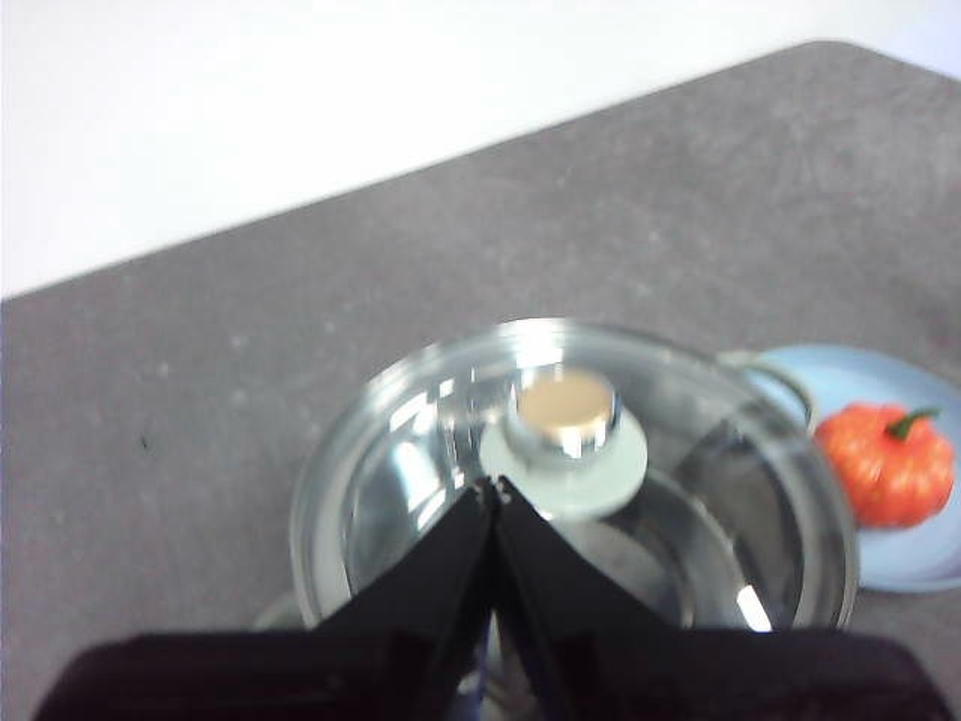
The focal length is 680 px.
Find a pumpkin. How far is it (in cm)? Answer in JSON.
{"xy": [886, 461], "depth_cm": 40.8}
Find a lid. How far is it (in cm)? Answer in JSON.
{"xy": [407, 464], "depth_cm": 36.1}
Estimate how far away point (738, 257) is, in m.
0.66
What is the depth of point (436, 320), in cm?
61.6
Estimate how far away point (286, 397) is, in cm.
55.8
